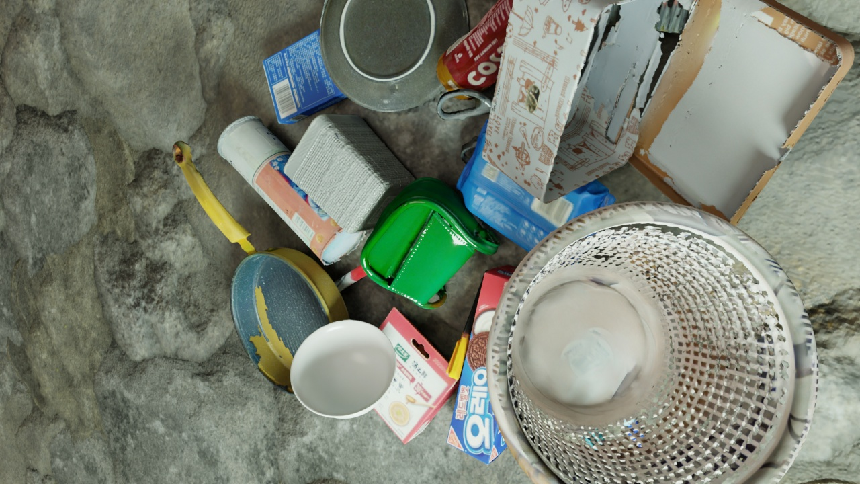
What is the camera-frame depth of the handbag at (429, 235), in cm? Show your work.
Edges: (370, 279), (459, 193)
Physical span across the line of sight: about 13.6 cm
Apparent span = sqrt((459 - 370)^2 + (279 - 193)^2) = 124 px
Focal length: about 620 px
Depth = focal length * physical span / apparent span = 620 * 13.6 / 124 = 68.0 cm
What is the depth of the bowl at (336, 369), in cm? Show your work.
Edges: (290, 369), (395, 369)
Physical span across the line of sight: about 12.0 cm
Apparent span = 395 - 290 = 105 px
Depth = focal length * physical span / apparent span = 620 * 12.0 / 105 = 70.9 cm
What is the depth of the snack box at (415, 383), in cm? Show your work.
Edges: (379, 326), (448, 397)
Physical span across the line of sight: about 11.9 cm
Apparent span = sqrt((448 - 379)^2 + (397 - 326)^2) = 99 px
Depth = focal length * physical span / apparent span = 620 * 11.9 / 99 = 74.5 cm
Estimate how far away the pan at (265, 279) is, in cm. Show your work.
Edges: (173, 145), (346, 318)
Physical span across the line of sight: about 31.2 cm
Apparent span = sqrt((346 - 173)^2 + (318 - 145)^2) = 245 px
Depth = focal length * physical span / apparent span = 620 * 31.2 / 245 = 79.0 cm
